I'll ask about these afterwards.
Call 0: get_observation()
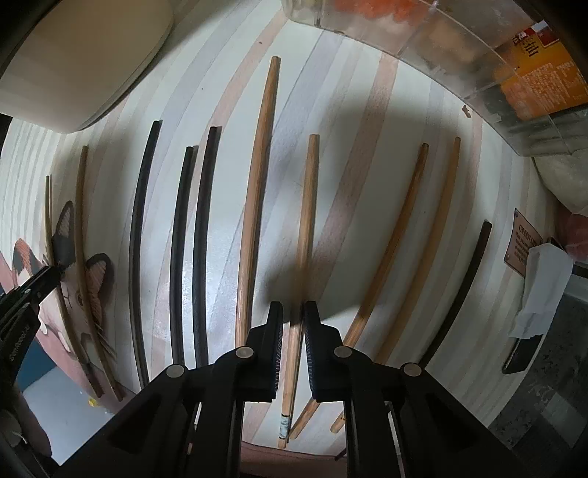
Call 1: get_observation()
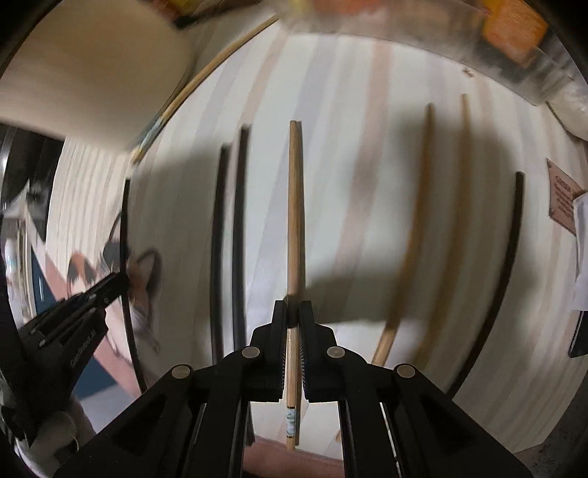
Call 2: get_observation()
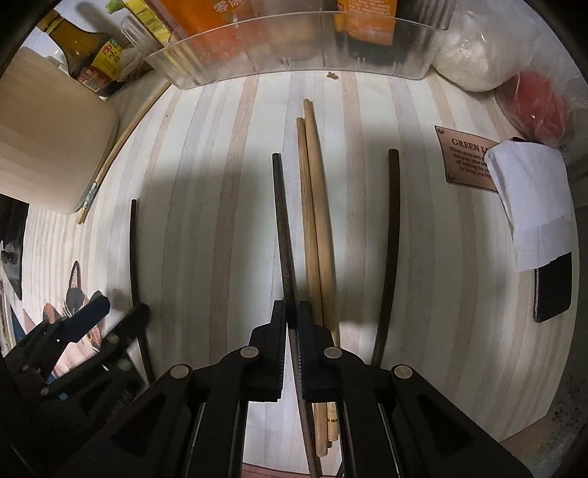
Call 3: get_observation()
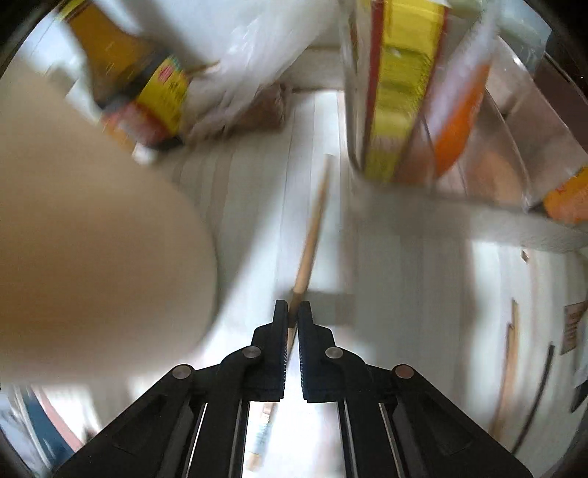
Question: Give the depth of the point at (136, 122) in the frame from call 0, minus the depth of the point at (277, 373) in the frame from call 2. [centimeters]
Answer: 2.5

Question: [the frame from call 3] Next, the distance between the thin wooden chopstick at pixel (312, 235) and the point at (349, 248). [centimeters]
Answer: 2.5

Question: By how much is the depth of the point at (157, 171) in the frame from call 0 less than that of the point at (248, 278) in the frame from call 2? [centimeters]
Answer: 2.9

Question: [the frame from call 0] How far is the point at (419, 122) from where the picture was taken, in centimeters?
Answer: 9.2

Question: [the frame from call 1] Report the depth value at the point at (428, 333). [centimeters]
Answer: 10.1

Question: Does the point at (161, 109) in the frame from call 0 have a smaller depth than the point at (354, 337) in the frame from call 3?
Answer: yes

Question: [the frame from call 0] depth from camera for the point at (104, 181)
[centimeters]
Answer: 9.8

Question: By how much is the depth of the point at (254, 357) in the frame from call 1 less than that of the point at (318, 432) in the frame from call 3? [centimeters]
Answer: 4.2

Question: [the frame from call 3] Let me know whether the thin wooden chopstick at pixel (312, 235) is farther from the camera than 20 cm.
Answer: no

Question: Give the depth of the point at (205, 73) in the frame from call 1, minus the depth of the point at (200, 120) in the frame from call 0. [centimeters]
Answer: 2.9

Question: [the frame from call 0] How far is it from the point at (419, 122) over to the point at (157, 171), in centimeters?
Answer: 14.1

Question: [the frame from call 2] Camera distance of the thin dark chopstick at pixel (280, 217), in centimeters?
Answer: 13.0

